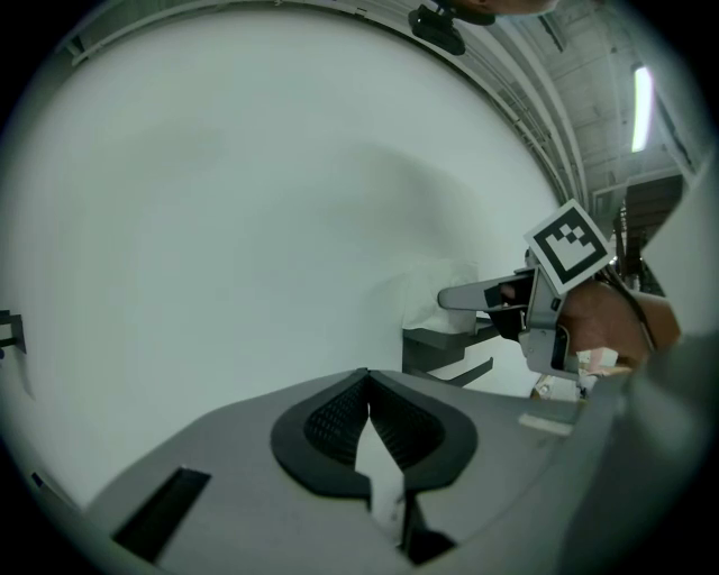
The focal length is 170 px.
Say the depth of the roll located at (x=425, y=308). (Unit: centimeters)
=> 22.7 centimeters
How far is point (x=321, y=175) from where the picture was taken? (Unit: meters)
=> 0.223 meters
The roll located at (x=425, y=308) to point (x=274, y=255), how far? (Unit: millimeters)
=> 214 millimeters
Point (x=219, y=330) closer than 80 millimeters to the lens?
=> no
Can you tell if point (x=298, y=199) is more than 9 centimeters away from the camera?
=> yes
